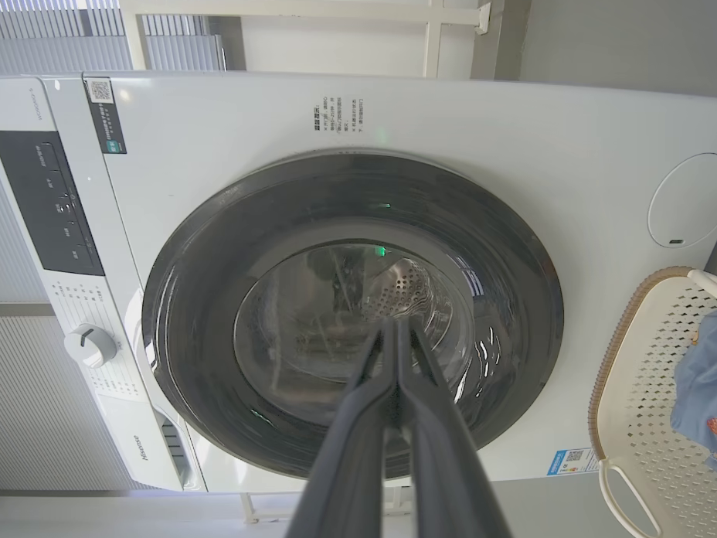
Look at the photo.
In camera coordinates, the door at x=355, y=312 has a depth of 49.3 cm.
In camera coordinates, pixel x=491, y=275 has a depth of 38.0 cm.
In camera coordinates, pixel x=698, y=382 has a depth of 33.1 cm.
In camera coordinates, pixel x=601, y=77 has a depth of 62.2 cm.
